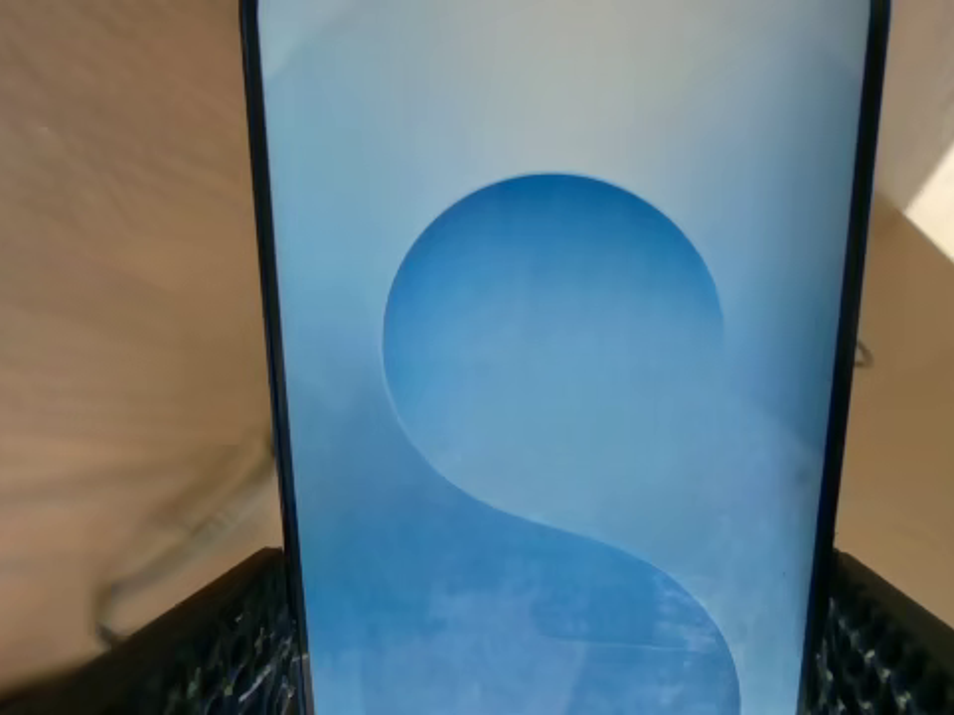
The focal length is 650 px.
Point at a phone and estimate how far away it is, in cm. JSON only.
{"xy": [563, 175], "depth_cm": 8.2}
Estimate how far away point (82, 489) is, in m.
0.204
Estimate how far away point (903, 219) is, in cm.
93.8
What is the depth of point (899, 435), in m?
0.888
